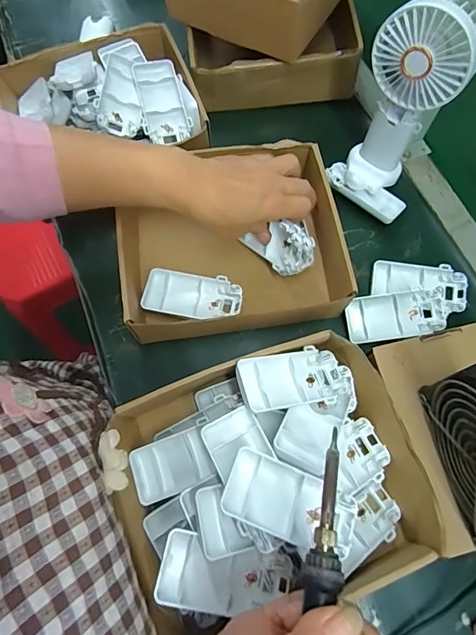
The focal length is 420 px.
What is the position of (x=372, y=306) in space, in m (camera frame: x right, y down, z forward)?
(0.136, -0.012, 0.421)

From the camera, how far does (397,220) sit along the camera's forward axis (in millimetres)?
467

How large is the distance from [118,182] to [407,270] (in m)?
0.302

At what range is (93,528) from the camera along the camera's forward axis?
0.262 meters

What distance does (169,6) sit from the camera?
18.38 inches

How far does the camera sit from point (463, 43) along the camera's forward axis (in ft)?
1.024

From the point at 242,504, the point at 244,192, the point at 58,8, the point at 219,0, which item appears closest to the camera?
the point at 242,504

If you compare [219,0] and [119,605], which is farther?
[219,0]

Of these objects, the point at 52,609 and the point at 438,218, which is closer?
the point at 52,609

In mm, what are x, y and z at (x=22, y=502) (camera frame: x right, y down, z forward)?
(-117, 99, 239)

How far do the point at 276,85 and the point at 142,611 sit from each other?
521 millimetres

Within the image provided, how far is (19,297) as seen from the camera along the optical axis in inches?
29.44

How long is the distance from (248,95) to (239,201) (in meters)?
0.231

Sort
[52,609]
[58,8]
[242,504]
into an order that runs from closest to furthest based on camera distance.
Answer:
[52,609] < [242,504] < [58,8]

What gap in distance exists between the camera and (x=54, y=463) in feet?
0.850

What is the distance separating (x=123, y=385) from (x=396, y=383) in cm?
25.6

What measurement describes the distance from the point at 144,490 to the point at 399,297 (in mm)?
297

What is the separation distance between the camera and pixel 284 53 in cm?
43.3

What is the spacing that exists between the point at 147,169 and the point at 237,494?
0.828 ft

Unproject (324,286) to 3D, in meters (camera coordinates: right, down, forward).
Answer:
(0.092, -0.035, 0.443)

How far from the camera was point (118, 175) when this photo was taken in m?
0.321

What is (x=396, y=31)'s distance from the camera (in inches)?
13.21

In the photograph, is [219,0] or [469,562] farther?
[219,0]
